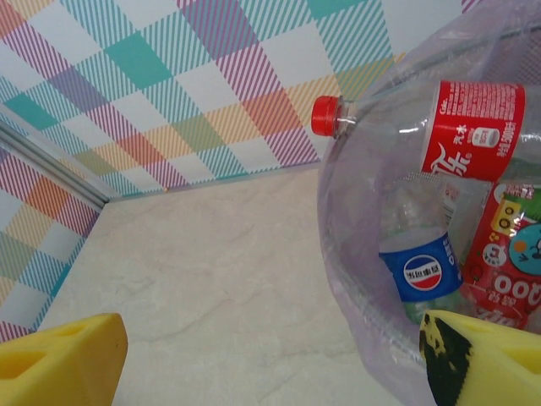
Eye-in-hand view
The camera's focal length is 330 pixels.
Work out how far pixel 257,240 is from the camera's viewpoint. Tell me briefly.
Around 61.6 cm.
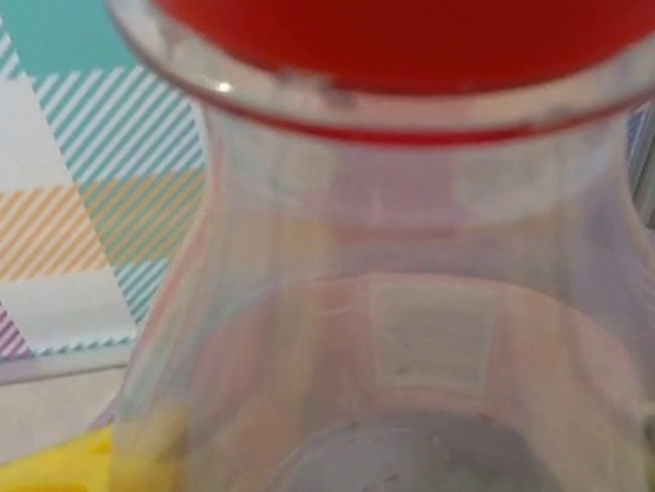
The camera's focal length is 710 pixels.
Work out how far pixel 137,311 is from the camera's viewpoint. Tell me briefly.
Around 59.9 cm.
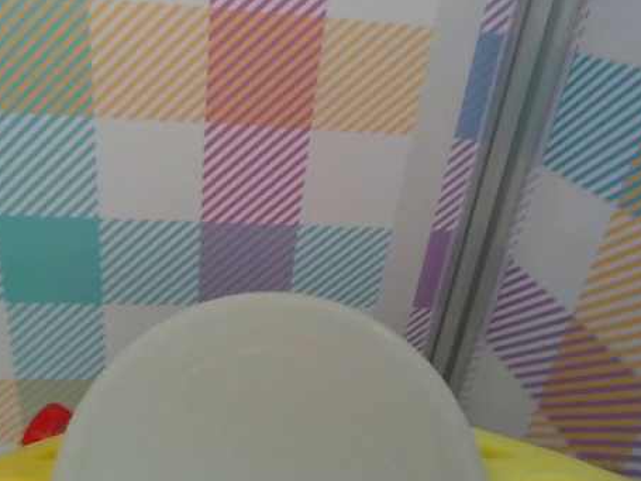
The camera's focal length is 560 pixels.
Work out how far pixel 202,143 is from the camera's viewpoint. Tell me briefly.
Around 44.8 cm.
